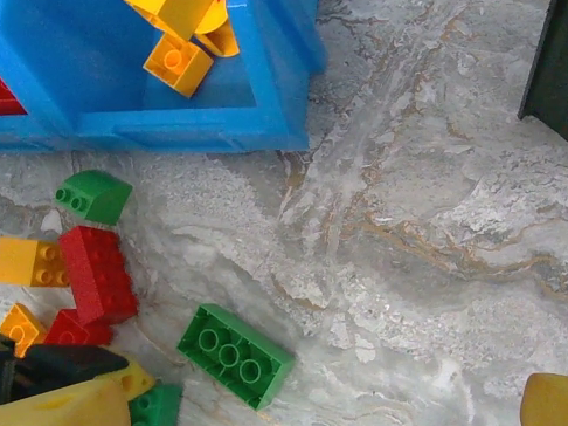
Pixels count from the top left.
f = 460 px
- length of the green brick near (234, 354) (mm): 66
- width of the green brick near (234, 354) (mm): 35
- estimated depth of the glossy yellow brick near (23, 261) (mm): 307
